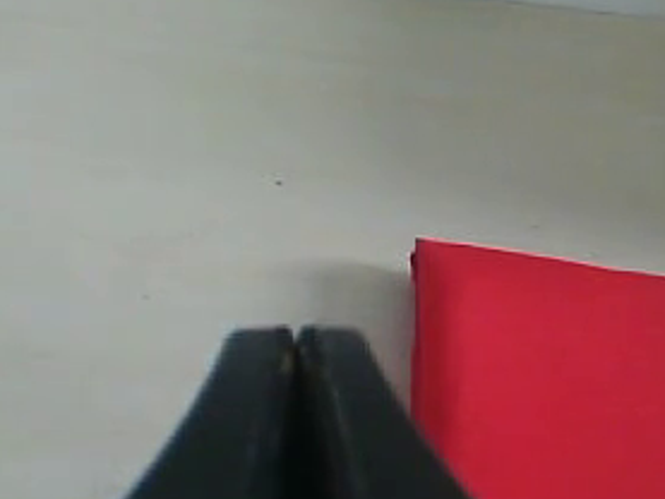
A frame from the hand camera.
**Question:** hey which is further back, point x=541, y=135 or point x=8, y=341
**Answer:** Point x=541, y=135

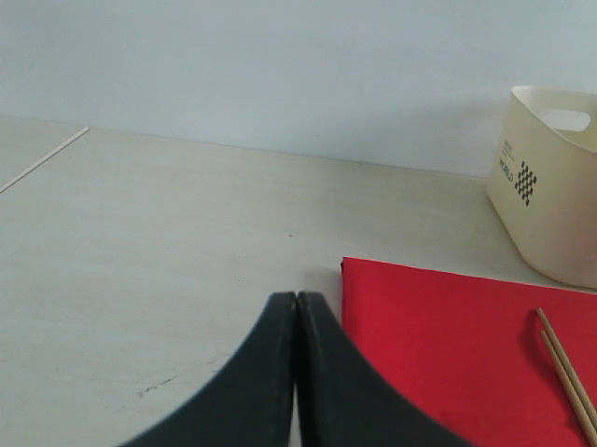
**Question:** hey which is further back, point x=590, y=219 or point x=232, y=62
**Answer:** Point x=232, y=62

